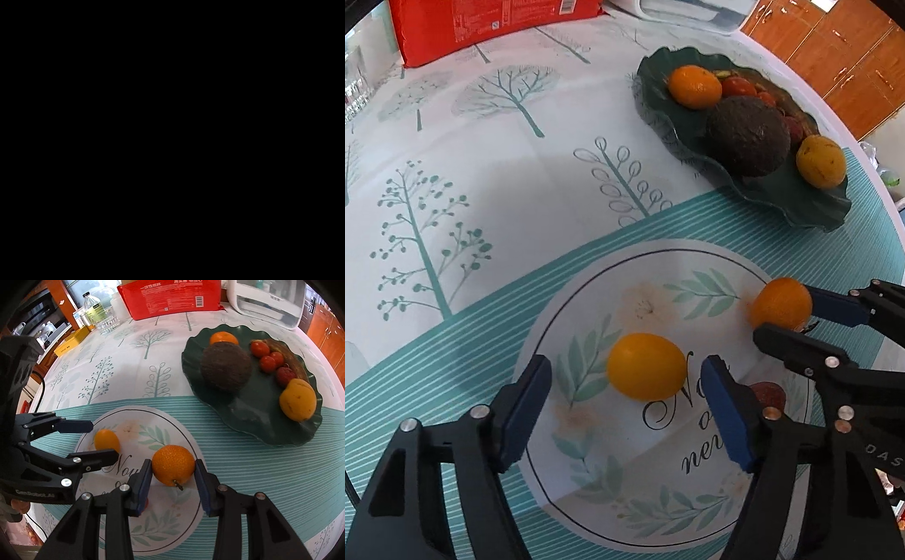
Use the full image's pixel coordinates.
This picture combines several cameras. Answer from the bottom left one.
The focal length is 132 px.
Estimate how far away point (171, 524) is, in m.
0.12
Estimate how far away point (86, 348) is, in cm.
30.6
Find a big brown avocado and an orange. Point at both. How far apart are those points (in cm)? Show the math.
Big brown avocado: at (226, 365), depth ~ 11.2 cm
Orange: at (173, 464), depth ~ 10.3 cm
Offset in the image plane ~ 10.5 cm
Depth offset = 11.2 - 10.3 = 0.9 cm
Straight-line distance = sqrt(offset in the image plane**2 + depth offset**2) = sqrt(10.5**2 + 0.9**2) = 10.5 cm
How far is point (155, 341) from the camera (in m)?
0.23
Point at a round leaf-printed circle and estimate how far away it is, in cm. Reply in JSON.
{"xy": [150, 430], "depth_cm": 15.9}
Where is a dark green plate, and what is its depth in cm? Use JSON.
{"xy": [254, 414], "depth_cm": 13.6}
